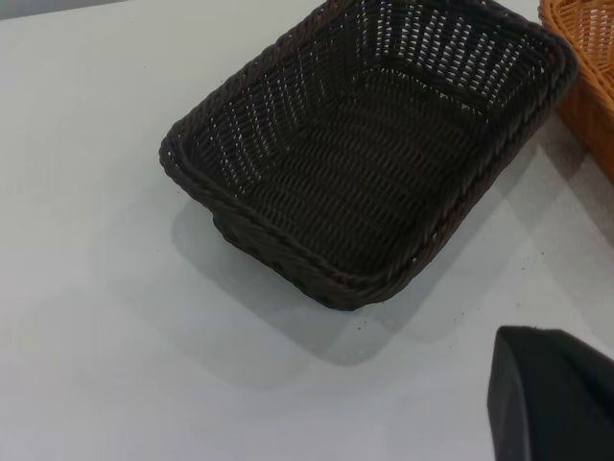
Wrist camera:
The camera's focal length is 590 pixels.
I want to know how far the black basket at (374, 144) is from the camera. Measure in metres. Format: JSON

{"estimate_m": 0.528}

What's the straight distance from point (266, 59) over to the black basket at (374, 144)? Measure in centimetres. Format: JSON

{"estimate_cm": 12.7}

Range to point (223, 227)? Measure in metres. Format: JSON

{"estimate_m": 0.470}

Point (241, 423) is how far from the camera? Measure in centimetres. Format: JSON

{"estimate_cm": 39.8}

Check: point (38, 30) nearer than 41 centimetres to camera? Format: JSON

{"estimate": false}

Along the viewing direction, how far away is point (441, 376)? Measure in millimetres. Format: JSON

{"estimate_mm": 419}

